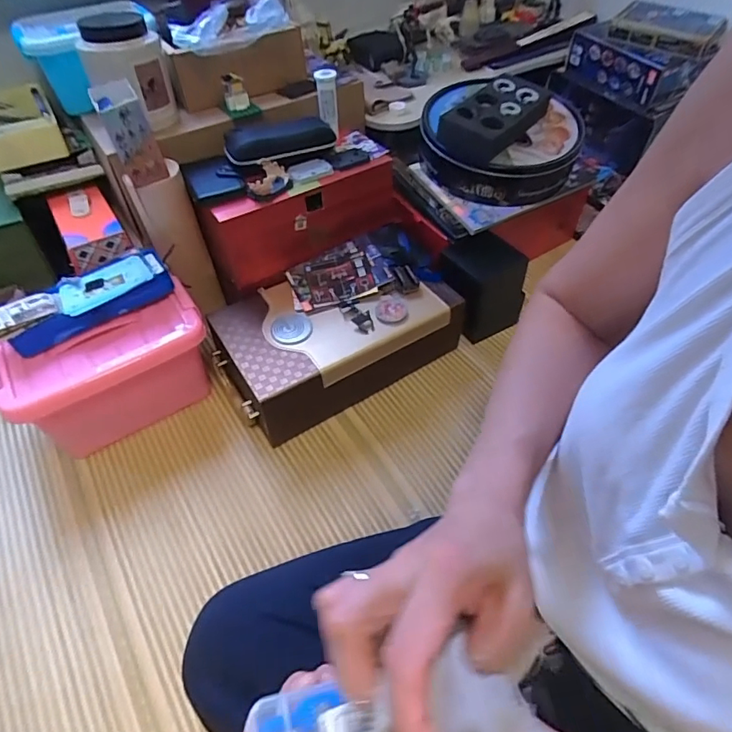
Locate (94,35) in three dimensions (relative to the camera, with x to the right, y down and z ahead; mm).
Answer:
(-356, -433, 623)

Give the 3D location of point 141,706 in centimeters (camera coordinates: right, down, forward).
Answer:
(-23.4, 35.4, 52.9)

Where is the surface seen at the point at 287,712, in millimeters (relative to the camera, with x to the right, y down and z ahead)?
(-34, 147, 216)

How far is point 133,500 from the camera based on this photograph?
26.22 inches

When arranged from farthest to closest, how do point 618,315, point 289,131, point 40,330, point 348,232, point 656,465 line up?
point 348,232 > point 289,131 > point 40,330 > point 618,315 > point 656,465

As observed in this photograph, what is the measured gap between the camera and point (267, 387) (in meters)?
0.642

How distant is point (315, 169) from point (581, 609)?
63.8 cm

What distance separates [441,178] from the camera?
0.771 metres

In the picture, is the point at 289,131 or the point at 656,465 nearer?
the point at 656,465

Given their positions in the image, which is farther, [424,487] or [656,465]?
[424,487]

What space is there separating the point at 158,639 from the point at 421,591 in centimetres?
46.7

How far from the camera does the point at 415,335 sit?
724mm

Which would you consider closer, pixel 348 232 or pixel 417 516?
pixel 417 516

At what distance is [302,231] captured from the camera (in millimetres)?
739

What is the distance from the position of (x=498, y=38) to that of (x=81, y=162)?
0.821m

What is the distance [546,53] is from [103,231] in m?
0.905

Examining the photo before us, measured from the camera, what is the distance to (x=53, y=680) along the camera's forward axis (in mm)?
554

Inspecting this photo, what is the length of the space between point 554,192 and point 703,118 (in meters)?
0.574

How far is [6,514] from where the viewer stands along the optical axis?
2.147ft

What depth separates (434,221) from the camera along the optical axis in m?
0.771

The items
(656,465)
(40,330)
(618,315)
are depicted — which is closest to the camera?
(656,465)

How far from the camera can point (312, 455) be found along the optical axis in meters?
0.703

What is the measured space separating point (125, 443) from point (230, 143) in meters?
0.468
